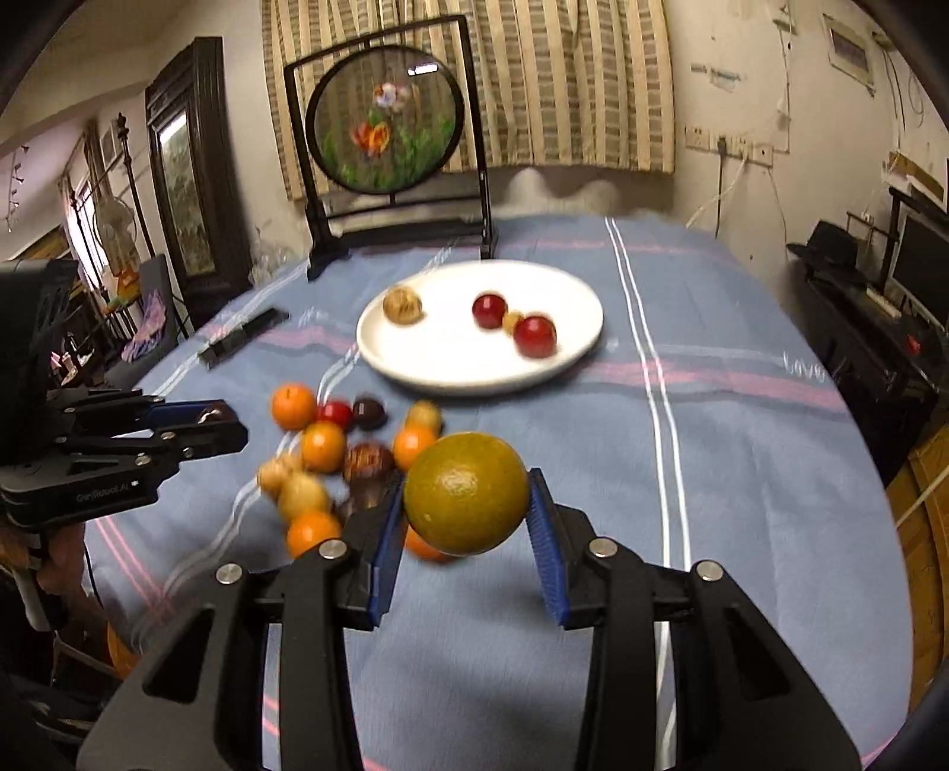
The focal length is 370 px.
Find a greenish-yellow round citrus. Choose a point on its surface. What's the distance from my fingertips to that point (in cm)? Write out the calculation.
Where the fingertips would meet: pixel (472, 487), depth ~ 12.9 cm
Greenish-yellow round citrus: pixel (466, 493), depth ~ 9.5 cm
Ahead = object depth - fingertip depth = 9.5 - 12.9 = -3.4 cm
Right of the fingertips ~ -0.2 cm
Down from the fingertips ~ -0.8 cm
Total distance = sqrt(ahead**2 + right**2 + down**2) = sqrt((-3.4)**2 + (-0.2)**2 + (-0.8)**2) = 3.5 cm
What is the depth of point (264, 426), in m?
0.317
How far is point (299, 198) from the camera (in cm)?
131.1
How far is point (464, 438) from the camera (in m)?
0.106
